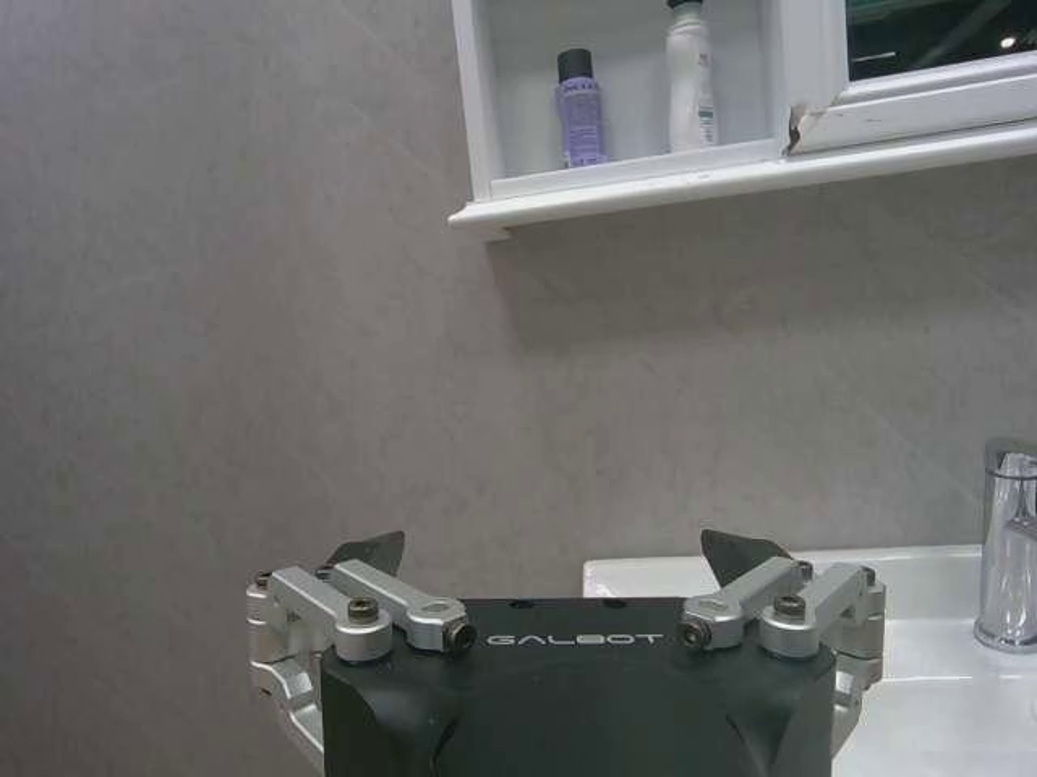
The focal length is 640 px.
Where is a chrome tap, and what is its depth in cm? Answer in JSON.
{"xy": [1007, 624], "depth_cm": 57.5}
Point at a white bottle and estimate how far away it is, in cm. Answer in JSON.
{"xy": [689, 57], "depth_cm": 55.1}
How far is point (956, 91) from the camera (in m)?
0.479
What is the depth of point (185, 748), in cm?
83.3
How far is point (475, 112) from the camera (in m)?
0.560
